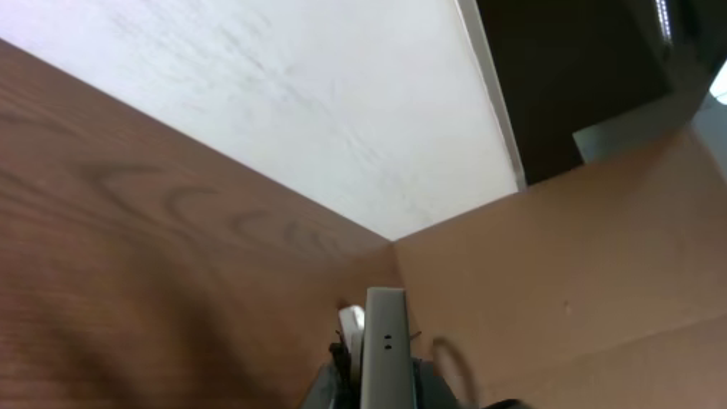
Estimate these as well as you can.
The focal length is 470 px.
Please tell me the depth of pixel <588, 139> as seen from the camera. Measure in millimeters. 1059
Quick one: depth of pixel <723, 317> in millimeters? 884
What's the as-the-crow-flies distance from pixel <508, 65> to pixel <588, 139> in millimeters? 450
